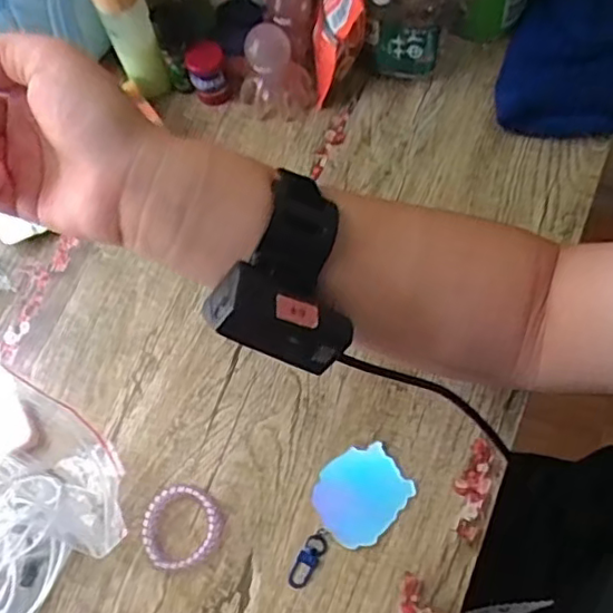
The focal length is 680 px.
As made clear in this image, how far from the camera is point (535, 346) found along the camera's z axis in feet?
1.210

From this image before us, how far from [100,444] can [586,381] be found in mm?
293

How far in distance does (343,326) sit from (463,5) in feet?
1.085

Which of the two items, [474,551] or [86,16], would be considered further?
[86,16]

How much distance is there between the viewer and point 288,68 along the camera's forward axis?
1.744ft

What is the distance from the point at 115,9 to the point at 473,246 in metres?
0.305

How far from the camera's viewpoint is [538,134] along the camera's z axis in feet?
1.696

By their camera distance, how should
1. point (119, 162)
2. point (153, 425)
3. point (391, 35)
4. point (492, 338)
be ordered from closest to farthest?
point (119, 162)
point (492, 338)
point (153, 425)
point (391, 35)

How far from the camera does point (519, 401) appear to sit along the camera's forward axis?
0.433 meters

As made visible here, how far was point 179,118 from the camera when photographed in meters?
0.566

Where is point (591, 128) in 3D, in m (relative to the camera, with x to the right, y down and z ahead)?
(0.213, -0.133, 0.505)

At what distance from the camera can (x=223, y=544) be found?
42.2 centimetres

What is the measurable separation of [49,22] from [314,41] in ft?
0.641

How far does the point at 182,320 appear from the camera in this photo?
49.0cm

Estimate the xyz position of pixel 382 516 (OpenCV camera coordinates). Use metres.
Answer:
(0.048, 0.133, 0.417)

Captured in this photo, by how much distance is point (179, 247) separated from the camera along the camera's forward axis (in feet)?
1.109

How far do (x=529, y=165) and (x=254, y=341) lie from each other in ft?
0.975

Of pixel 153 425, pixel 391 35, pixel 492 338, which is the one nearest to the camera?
pixel 492 338

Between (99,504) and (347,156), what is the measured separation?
307 mm

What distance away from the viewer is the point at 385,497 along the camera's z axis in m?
0.421

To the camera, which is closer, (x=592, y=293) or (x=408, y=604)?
(x=592, y=293)

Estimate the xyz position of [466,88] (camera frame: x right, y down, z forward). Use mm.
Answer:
(128, -173, 546)
